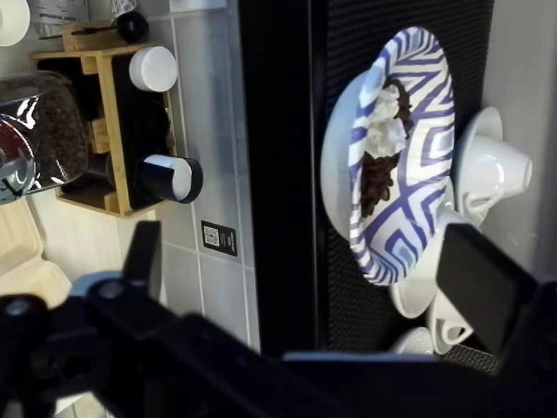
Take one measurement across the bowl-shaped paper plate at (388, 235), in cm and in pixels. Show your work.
True size ≈ 13.8 cm
Edges: (366, 278), (408, 28)
Size in pixels = √((408 − 366)² + (278 − 28)²) = 254 px
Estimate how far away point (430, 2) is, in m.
0.382
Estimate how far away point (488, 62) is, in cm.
51.2
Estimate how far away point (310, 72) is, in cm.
27.9
